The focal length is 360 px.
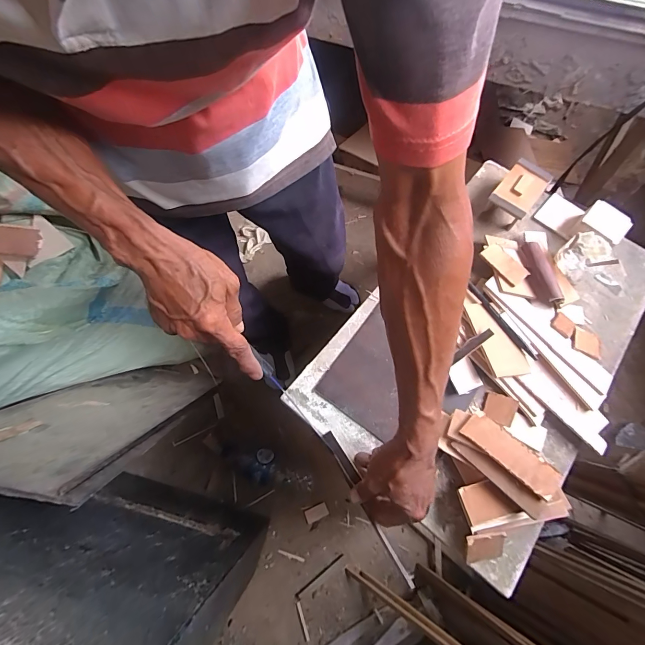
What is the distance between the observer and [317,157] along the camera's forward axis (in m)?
0.471

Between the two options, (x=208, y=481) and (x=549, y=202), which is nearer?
(x=549, y=202)

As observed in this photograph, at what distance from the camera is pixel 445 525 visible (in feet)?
1.417

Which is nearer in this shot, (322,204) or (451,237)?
(451,237)

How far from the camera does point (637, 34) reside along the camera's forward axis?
1.915ft

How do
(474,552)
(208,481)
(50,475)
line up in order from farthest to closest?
(208,481) > (50,475) > (474,552)

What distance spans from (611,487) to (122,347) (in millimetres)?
1102

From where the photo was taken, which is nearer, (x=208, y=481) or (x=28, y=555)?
(x=28, y=555)

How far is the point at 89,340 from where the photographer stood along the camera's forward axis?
0.826 metres

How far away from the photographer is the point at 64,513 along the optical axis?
53.7 centimetres

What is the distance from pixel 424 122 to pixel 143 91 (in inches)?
7.93

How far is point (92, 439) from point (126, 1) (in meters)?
0.642

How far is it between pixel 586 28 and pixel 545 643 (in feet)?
3.746

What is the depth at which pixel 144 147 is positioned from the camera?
360 millimetres

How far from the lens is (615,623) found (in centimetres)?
59.8

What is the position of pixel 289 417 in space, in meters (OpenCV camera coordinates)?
(-0.091, 0.268, 1.050)

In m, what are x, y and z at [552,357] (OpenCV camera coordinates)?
(0.325, 0.048, 0.489)

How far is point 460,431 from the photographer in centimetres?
43.7

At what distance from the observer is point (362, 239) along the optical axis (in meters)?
1.225

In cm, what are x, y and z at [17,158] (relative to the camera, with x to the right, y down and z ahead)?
(-23.1, -12.6, 28.1)

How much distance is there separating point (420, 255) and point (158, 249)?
0.735 feet

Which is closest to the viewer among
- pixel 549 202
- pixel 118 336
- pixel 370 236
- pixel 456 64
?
pixel 456 64

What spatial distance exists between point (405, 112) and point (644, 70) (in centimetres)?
80.8
